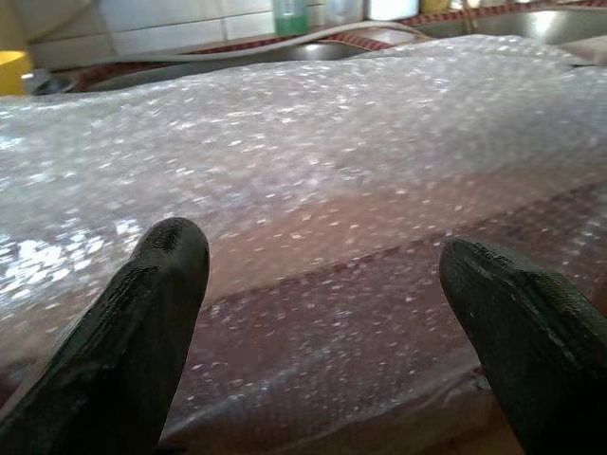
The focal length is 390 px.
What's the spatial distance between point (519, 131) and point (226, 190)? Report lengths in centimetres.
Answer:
18.3 cm
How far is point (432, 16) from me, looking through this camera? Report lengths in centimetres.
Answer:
76.2 cm
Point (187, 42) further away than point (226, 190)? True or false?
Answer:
true
